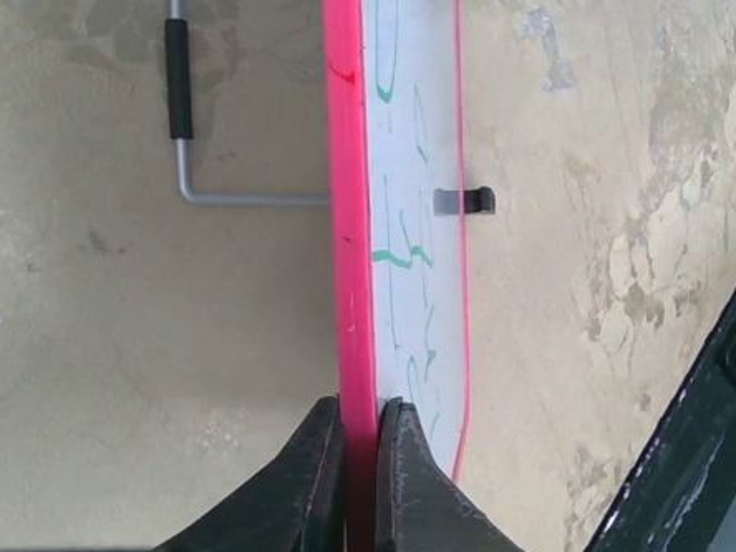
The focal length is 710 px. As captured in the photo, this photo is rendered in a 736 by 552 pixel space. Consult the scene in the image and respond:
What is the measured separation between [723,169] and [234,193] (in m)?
0.408

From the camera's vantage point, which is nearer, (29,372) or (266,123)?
(29,372)

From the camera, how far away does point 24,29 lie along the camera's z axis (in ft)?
0.984

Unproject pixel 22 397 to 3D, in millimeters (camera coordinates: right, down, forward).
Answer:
(-143, 50, 301)

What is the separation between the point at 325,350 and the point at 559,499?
0.690 ft

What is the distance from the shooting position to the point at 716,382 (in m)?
0.551

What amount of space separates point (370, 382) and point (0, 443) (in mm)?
236

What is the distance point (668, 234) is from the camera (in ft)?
1.713

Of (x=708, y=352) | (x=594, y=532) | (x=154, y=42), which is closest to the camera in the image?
(x=154, y=42)

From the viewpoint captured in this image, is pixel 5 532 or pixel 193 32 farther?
pixel 193 32

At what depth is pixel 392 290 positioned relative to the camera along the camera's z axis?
0.142 meters

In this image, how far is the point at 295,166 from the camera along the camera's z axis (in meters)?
0.363

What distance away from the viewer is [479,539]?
0.257 feet

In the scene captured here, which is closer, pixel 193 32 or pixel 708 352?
pixel 193 32

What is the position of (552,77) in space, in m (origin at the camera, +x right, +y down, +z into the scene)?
(0.119, -0.128, 0.456)

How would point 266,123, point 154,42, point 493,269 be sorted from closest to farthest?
1. point 154,42
2. point 266,123
3. point 493,269

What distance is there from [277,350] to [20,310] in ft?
0.384

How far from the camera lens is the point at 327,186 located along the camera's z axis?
0.372 m

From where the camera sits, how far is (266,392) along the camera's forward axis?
0.357 metres

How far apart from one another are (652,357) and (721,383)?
3.46 inches

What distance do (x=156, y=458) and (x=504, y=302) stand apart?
0.223m

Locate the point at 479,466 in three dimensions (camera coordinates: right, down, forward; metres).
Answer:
(0.069, 0.117, 0.431)

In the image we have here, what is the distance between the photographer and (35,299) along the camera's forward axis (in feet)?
0.996
